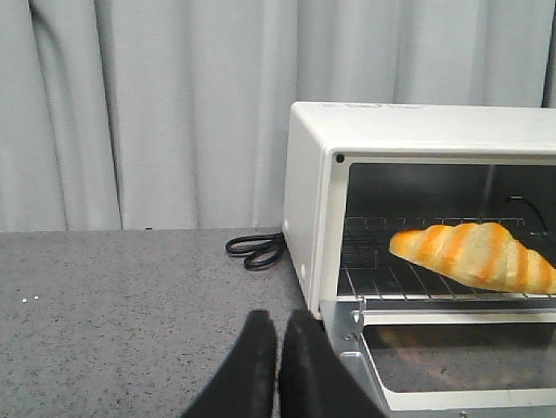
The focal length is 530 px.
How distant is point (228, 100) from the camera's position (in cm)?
71.9

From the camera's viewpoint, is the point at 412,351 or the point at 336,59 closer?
the point at 412,351

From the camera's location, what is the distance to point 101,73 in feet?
2.212

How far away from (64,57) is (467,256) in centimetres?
52.0

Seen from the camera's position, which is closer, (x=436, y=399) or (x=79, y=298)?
(x=436, y=399)

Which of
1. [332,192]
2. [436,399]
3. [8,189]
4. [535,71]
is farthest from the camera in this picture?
[535,71]

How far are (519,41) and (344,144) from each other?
454mm

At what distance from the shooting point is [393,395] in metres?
0.413

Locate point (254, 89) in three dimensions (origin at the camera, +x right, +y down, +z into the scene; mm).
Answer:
(-32, -162, 716)

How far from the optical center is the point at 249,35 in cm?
69.1

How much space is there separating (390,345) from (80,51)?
49.4cm

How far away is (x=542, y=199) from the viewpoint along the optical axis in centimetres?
61.9

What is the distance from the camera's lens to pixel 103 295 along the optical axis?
0.590 meters

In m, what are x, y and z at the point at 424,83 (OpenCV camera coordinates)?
(0.207, -0.178, 0.747)

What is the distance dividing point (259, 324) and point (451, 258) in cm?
41.9

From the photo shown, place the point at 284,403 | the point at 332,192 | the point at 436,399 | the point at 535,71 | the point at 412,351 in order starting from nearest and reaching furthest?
the point at 284,403, the point at 436,399, the point at 332,192, the point at 412,351, the point at 535,71

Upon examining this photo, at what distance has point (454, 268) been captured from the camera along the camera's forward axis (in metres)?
0.485

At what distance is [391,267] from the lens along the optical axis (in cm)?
60.7

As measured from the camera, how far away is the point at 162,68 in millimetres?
678

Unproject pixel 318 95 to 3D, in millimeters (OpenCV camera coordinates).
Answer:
(57, -162, 750)

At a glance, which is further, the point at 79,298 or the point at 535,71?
the point at 535,71

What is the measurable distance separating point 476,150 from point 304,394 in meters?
0.435

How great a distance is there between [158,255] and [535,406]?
1.488ft
